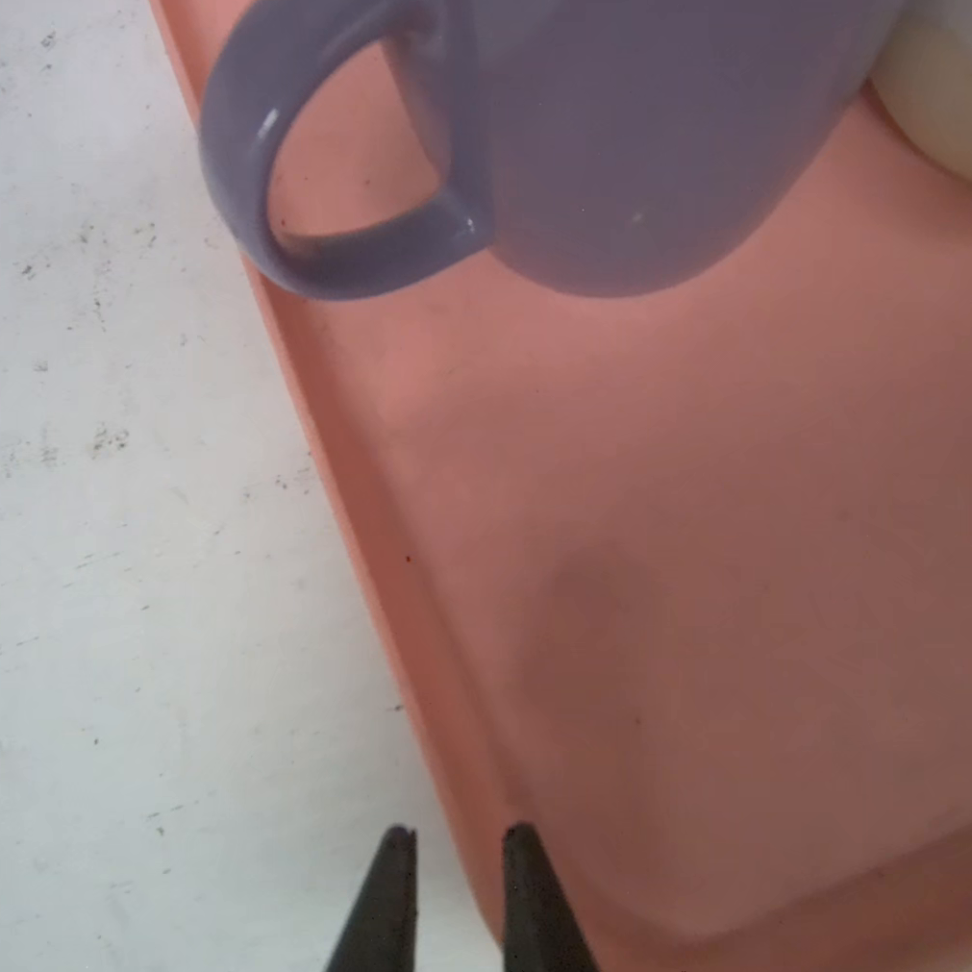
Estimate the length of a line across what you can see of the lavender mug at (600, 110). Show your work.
Actual size ≈ 9.5 cm
Opposite edges: (201, 110), (841, 110)
Size in pixels = 841 - 201 = 640 px
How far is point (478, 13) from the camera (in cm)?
7.7
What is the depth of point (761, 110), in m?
0.09
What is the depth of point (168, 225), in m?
0.17
